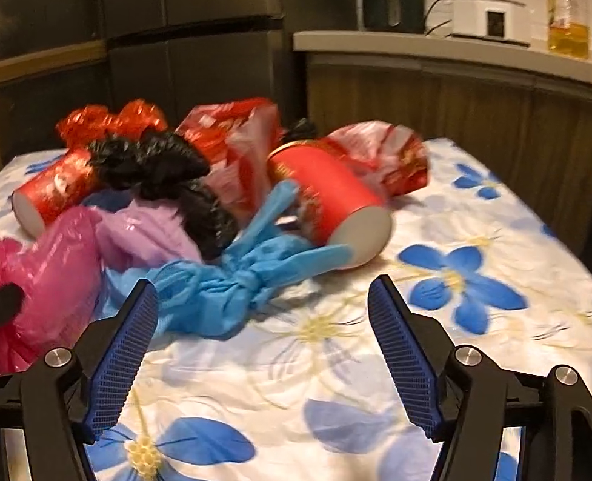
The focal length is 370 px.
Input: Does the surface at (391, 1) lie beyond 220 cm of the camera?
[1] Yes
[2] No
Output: 2
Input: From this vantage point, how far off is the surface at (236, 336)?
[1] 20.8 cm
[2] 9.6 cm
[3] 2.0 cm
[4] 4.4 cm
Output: 1
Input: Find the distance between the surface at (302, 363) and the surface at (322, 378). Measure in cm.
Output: 1.5 cm
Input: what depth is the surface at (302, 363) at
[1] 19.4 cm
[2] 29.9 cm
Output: 1
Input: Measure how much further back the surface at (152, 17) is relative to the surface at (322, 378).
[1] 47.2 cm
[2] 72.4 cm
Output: 2
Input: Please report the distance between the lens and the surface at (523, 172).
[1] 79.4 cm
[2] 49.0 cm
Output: 1
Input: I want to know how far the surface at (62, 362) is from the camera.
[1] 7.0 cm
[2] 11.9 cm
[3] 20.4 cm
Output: 1
